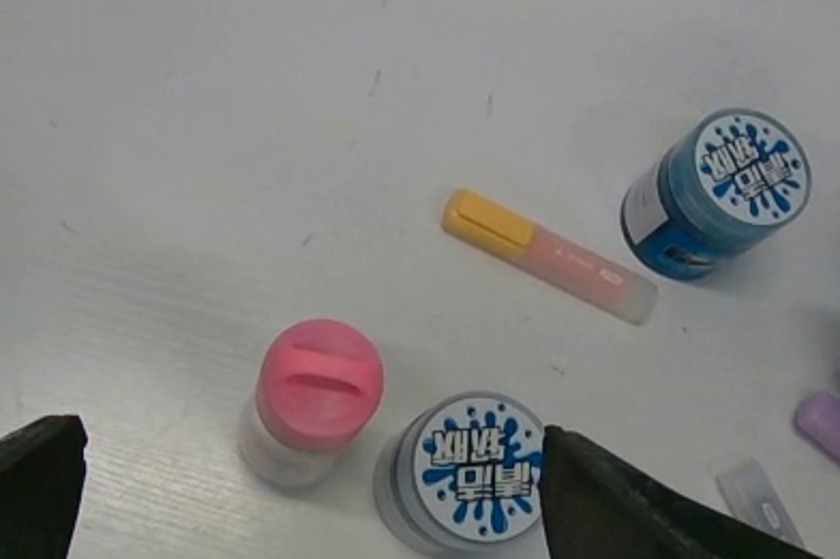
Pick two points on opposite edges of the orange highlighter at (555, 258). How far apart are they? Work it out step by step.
True size: about 12.1 cm
Edges: (446, 204), (653, 308)
Apparent size = sqrt((653 - 446)^2 + (308 - 204)^2) = 232 px
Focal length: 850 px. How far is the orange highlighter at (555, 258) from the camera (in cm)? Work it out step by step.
Distance = focal length * true size / apparent size = 850 * 12.1 / 232 = 44.3 cm
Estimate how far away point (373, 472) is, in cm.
39.7
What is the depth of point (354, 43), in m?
0.461
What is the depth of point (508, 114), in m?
0.463
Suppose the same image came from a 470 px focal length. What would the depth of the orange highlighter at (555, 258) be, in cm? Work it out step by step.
Distance = focal length * true size / apparent size = 470 * 12.1 / 232 = 24.5 cm
